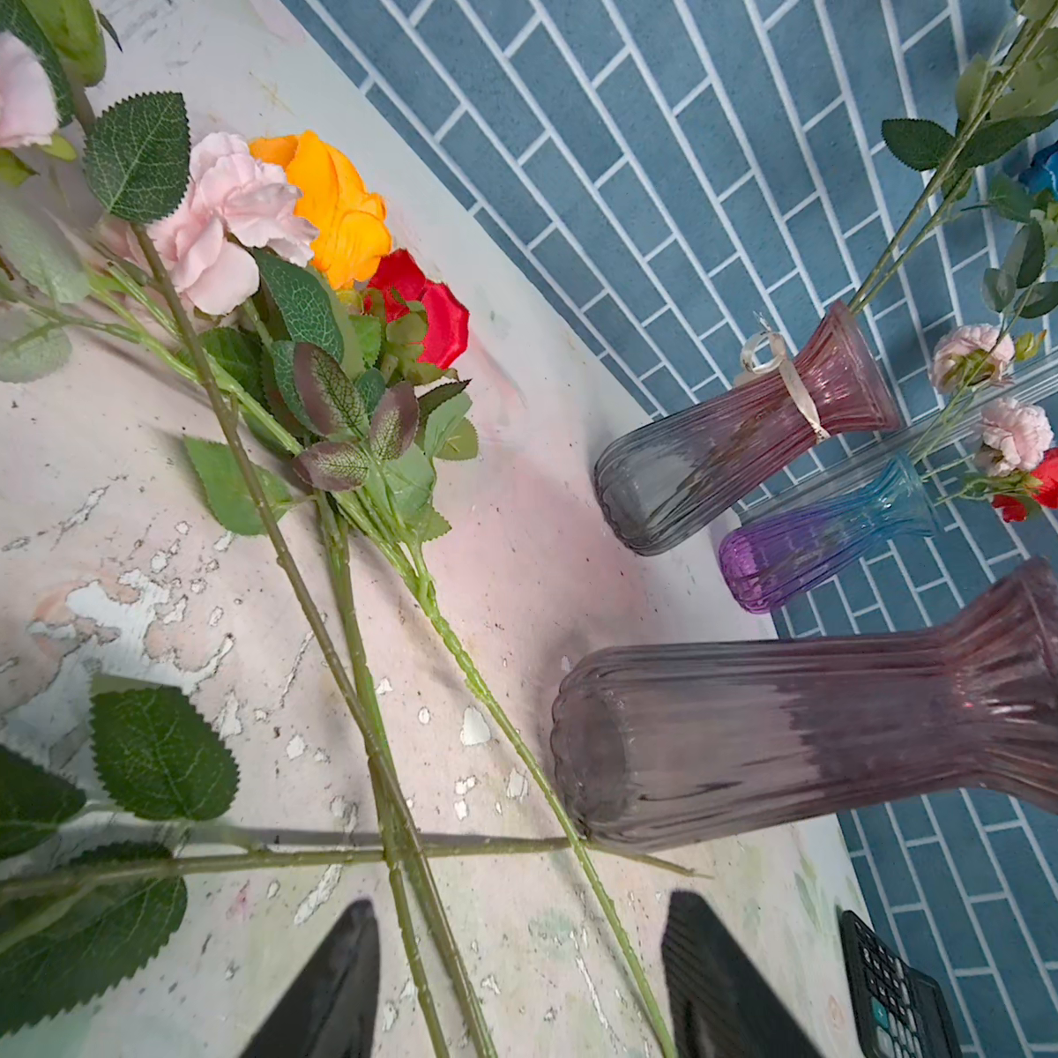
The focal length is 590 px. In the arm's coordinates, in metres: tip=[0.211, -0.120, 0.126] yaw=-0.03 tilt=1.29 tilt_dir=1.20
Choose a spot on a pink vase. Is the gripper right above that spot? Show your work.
Pink vase: pixel (793, 747)
Going straight down, the gripper lands at: (160, 987)
Offset right in the picture ≈ 0.194 m
Offset up in the picture ≈ 0.091 m
Picture right, in the arm's axes = (cos(yaw), sin(yaw)) = (cos(-0.03), sin(-0.03)) = (1.000, -0.030)
Picture up, in the arm's axes = (-sin(yaw), cos(yaw)) = (0.030, 1.000)
Move = offset right * picture right + offset up * picture up = 0.194 * (1.000, -0.030) + 0.091 * (0.030, 1.000) = (0.197, 0.085) m
New position = tip + move = (0.211, -0.120) + (0.197, 0.085) = (0.408, -0.035) m
Length of the move = sqrt(0.197^2 + 0.085^2) = 0.215 m
Lined up (within 0.02 m)? 0.215 >= 0.02, so no
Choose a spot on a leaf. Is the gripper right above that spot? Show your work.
Leaf: pixel (141, 134)
Going straight down, the gripper lands at: (160, 987)
Offset right in the picture ≈ -0.106 m
Offset up in the picture ≈ 0.206 m
Picture right, in the arm's axes = (cos(yaw), sin(yaw)) = (cos(-0.03), sin(-0.03)) = (1.000, -0.030)
Picture up, in the arm's axes = (-sin(yaw), cos(yaw)) = (0.030, 1.000)
Move = offset right * picture right + offset up * picture up = -0.106 * (1.000, -0.030) + 0.206 * (0.030, 1.000) = (-0.100, 0.209) m
New position = tip + move = (0.211, -0.120) + (-0.100, 0.209) = (0.111, 0.089) m
Length of the move = sqrt((-0.100)^2 + 0.209^2) = 0.232 m
Lined up (within 0.02 m)? 0.232 >= 0.02, so no
